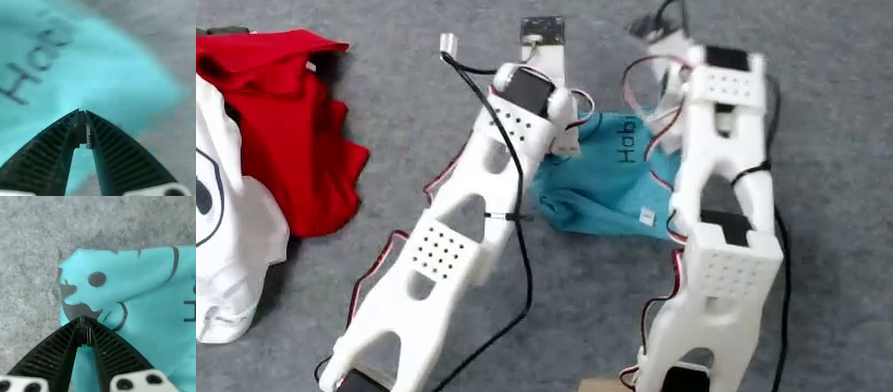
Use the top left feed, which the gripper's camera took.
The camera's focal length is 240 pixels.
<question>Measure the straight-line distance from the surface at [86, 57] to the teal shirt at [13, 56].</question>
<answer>Looks like 4.4 cm.</answer>
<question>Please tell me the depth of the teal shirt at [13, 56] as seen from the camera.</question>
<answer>Its depth is about 14.6 cm.</answer>
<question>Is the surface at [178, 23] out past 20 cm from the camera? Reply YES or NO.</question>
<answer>NO</answer>
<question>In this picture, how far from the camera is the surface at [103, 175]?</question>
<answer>Somewhere near 9.3 cm.</answer>
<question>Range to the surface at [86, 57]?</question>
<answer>Somewhere near 14.6 cm.</answer>
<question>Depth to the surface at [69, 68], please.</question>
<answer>About 14.9 cm from the camera.</answer>
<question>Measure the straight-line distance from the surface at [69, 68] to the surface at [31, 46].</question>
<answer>Straight line: 2.6 cm.</answer>
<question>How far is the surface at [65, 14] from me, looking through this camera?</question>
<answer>Around 13.6 cm.</answer>
